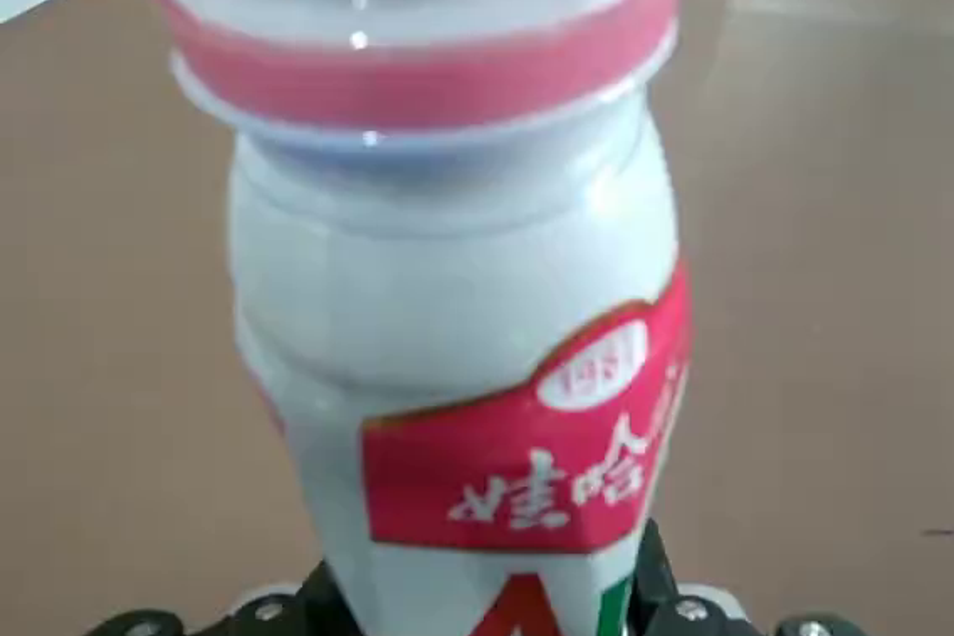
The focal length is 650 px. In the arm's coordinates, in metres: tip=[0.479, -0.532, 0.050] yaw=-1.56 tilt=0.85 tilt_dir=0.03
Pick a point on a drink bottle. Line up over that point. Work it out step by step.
Drink bottle: pixel (462, 343)
Spot straight below the gripper: (520, 617)
Offset right in the picture ≈ 0.006 m, ignoring height (the point only appears left of the landing spot because of the viewpoint)
Offset up in the picture ≈ -0.028 m, ignoring height (the point only appears above the landing spot because of the viewpoint)
Picture right, in the arm's axes = (cos(yaw), sin(yaw)) = (cos(-1.56), sin(-1.56)) = (0.011, -1.000)
Picture up, in the arm's axes = (-sin(yaw), cos(yaw)) = (1.000, 0.011)
Move = offset right × picture right + offset up × picture up = 0.006 × (0.011, -1.000) + (-0.028) × (1.000, 0.011) = (-0.028, -0.006) m
Goal = tip + move = (0.479, -0.532) + (-0.028, -0.006) = (0.451, -0.538) m
Length of the move = √((-0.028)² + (-0.006)²) = 0.029 m
Lined up already (within 0.02 m)? 0.029 ≥ 0.02, so no
